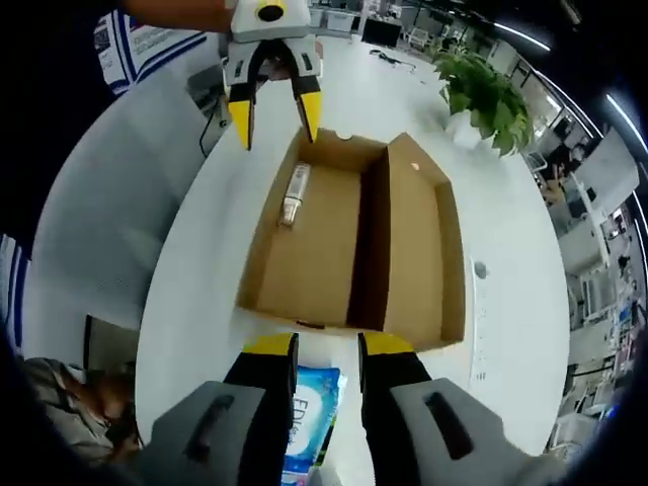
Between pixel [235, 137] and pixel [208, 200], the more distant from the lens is pixel [235, 137].
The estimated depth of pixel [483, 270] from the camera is 35.1 centimetres.
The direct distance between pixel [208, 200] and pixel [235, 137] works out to 18.3 centimetres.
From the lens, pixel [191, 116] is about 34.0 centimetres away.
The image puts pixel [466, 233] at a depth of 38.5 centimetres.
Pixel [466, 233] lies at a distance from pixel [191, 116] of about 64.3 centimetres.
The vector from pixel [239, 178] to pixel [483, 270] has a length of 52.3 centimetres.
